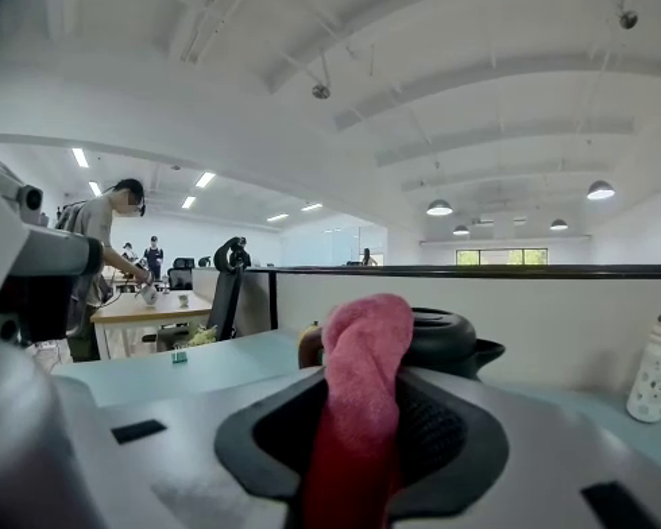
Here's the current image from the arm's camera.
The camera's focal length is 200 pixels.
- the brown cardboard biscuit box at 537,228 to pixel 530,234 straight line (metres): not found
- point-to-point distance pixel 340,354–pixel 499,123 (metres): 4.5
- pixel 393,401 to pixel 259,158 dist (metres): 2.9
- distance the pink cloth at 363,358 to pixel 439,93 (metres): 3.7
